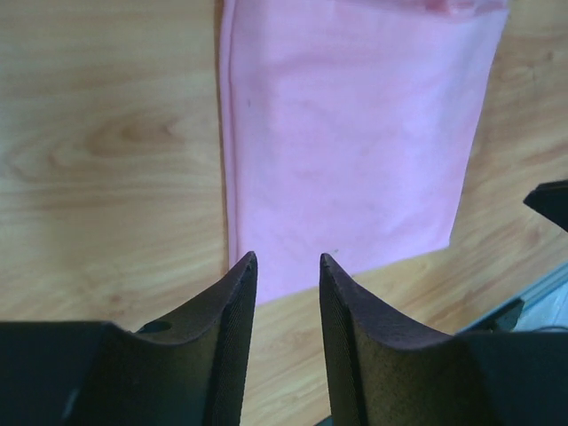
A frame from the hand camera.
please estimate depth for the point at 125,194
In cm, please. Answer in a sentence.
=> Seen from the camera, the point at 125,194 lies at a depth of 18.9 cm.
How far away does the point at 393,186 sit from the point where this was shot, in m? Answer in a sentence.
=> In camera coordinates, the point at 393,186 has a depth of 0.285 m.
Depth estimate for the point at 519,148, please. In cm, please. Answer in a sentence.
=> The z-distance from the camera to the point at 519,148 is 37.7 cm.
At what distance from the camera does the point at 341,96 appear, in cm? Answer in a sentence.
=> The estimated depth of the point at 341,96 from the camera is 22.2 cm.
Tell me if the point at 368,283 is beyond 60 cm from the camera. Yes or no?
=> No
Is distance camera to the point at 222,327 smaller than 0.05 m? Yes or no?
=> No
